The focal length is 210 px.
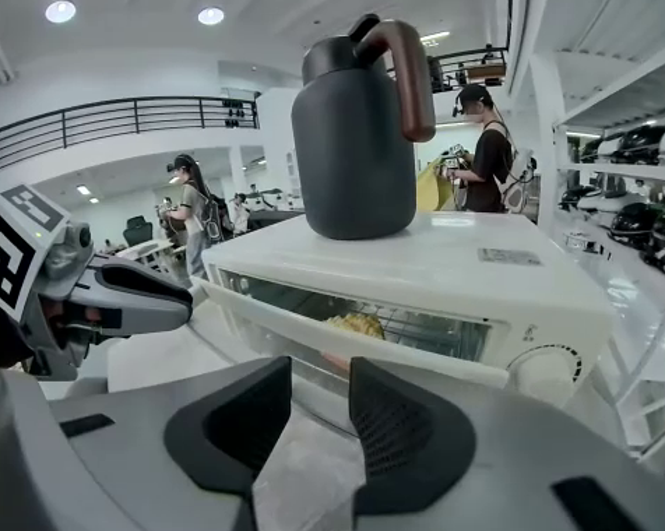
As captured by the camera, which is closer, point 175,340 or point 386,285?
point 386,285

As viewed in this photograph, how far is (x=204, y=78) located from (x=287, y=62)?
7.581ft

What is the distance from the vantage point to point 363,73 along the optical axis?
148 mm

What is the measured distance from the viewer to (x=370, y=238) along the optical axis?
0.224 m

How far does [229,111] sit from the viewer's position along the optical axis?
13.170 feet

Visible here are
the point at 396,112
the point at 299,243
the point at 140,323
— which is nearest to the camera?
the point at 140,323

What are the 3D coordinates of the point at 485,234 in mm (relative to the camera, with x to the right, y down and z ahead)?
(164, -32, 197)

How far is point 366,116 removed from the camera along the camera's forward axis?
15.8cm

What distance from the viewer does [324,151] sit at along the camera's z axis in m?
0.182

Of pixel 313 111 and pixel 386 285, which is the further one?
pixel 313 111

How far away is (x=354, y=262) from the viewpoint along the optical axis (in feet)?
0.566

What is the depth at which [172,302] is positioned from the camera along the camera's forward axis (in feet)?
0.504

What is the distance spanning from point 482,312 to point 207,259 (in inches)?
12.39

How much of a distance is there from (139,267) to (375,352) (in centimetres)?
24.3

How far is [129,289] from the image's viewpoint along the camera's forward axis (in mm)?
132

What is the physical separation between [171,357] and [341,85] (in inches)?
25.31

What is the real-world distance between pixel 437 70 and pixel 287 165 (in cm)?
412.0

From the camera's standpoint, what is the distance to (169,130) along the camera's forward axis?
3.150m

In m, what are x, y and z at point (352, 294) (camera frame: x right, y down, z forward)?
(0.015, 0.022, 0.157)

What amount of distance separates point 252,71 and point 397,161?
642.2 cm

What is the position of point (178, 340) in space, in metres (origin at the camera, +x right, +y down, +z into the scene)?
(-0.431, 0.217, 0.495)

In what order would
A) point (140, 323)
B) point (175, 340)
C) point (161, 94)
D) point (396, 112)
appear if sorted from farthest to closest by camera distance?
point (161, 94) > point (175, 340) > point (396, 112) > point (140, 323)

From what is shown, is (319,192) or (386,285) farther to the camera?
(319,192)
